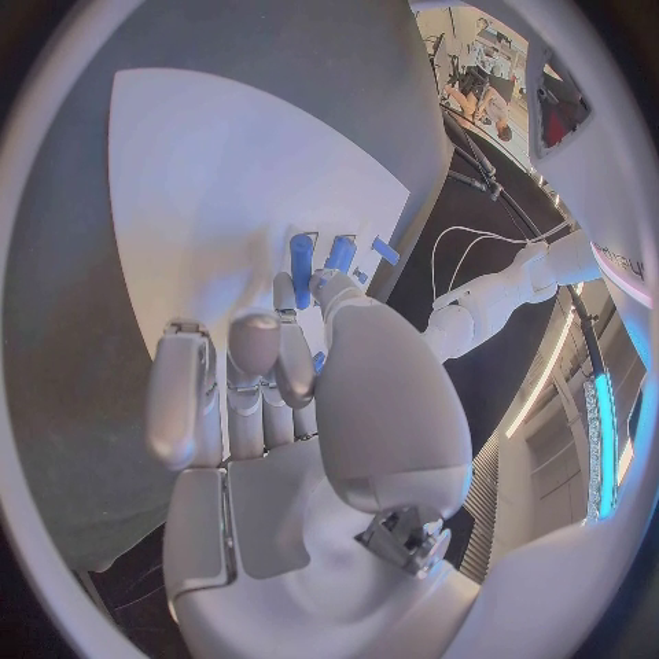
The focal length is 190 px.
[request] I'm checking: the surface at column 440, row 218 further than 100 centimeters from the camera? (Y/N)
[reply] N
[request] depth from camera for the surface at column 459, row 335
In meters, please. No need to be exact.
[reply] 0.30 meters
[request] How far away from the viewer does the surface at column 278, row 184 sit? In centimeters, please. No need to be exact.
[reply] 10 centimeters
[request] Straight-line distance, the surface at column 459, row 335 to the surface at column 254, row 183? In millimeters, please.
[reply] 381 millimeters
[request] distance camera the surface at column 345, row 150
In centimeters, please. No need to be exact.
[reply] 13 centimeters
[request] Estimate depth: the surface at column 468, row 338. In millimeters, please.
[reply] 304 millimeters
